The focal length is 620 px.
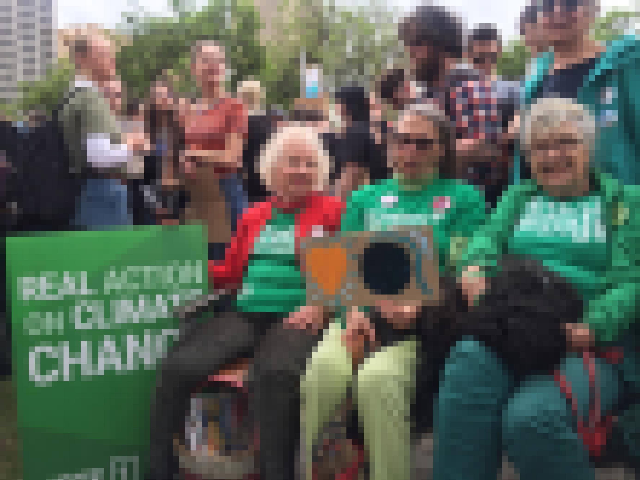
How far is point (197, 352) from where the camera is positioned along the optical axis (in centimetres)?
221

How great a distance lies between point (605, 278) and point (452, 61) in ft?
5.05

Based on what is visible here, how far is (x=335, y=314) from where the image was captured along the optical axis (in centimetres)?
214

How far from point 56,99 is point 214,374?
1599 millimetres

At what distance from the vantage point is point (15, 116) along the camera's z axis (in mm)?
3156

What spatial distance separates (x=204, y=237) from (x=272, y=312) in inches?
15.8

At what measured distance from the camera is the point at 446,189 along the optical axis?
2.33 metres

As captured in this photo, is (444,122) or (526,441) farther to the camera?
(444,122)

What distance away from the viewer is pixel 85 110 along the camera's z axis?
2764 mm

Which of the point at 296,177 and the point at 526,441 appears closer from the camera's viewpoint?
the point at 526,441

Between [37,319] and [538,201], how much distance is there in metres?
1.87

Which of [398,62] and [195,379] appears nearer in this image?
[195,379]

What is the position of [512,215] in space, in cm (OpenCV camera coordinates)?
(69, -9, 222)

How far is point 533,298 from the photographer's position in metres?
1.92

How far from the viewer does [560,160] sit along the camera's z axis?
209 centimetres

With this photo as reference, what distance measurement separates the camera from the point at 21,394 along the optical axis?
2.22m

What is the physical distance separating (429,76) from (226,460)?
2.05 m

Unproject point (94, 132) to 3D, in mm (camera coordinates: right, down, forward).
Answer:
(-1019, -485, 2777)

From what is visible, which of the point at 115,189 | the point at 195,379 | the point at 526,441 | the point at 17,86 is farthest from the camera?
the point at 17,86

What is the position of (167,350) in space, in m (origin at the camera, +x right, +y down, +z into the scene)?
(-0.57, 0.41, 2.31)

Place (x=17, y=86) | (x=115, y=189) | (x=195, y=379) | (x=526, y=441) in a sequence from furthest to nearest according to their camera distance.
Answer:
1. (x=17, y=86)
2. (x=115, y=189)
3. (x=195, y=379)
4. (x=526, y=441)

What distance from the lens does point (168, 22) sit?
955 inches

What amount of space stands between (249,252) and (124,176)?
0.83 meters
